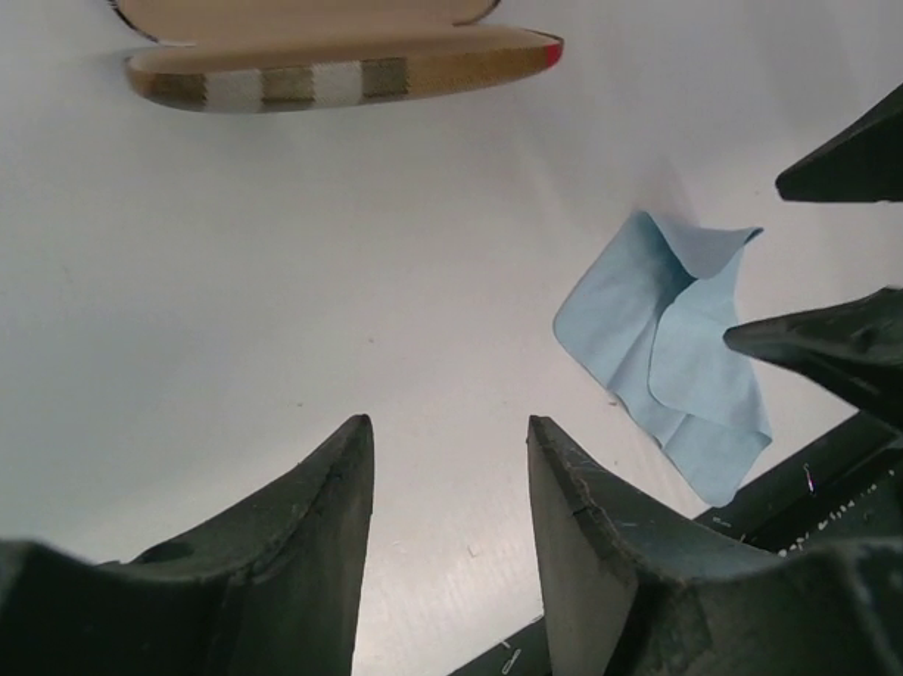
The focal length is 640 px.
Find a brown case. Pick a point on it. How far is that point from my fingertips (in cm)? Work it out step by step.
Where the fingertips would meet: pixel (449, 433), depth ≈ 14.9 cm
Brown case: pixel (259, 55), depth ≈ 20.8 cm
Forward = object depth - fingertip depth = 20.8 - 14.9 = 5.9 cm
Right of the fingertips ≈ -6.3 cm
Down from the fingertips ≈ -11.7 cm
Total distance = sqrt(forward^2 + right^2 + down^2) = sqrt(5.9^2 + (-6.3)^2 + (-11.7)^2) = 14.5 cm
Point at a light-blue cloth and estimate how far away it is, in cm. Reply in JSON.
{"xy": [647, 315], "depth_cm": 30.9}
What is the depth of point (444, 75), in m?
0.219
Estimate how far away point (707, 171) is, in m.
0.336
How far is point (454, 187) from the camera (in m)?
0.274
